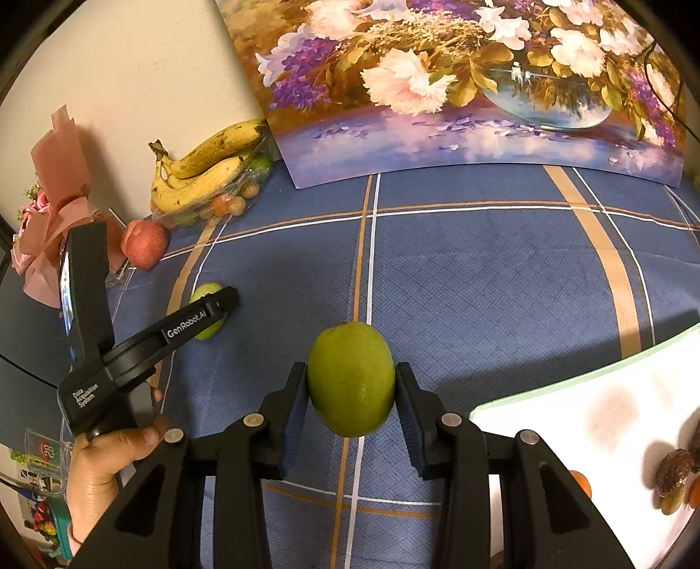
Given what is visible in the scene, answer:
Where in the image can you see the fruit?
[201,292]

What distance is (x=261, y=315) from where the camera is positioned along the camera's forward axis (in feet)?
0.71

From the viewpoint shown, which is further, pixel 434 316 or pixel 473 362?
pixel 434 316

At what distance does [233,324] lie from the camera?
8.70 inches

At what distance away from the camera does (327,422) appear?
101mm

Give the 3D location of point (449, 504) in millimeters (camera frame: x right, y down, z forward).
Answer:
(23, 47, 45)

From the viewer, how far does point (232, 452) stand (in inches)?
2.34

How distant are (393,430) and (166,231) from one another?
0.41 meters

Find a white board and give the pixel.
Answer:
[591, 416]

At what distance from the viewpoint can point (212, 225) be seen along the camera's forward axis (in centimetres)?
32.2

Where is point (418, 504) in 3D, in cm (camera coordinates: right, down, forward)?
(4.1, 11.8, 11.9)

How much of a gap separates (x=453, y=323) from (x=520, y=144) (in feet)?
0.69

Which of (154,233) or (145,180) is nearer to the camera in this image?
(154,233)

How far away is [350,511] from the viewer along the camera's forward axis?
0.13m

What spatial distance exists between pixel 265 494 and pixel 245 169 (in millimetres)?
331

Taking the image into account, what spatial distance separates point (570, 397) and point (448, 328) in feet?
0.32

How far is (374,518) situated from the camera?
0.397 feet

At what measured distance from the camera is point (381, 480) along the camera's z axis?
13.3cm

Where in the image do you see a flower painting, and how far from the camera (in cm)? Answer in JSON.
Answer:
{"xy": [460, 83], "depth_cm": 17.1}

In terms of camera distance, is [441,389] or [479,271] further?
[479,271]
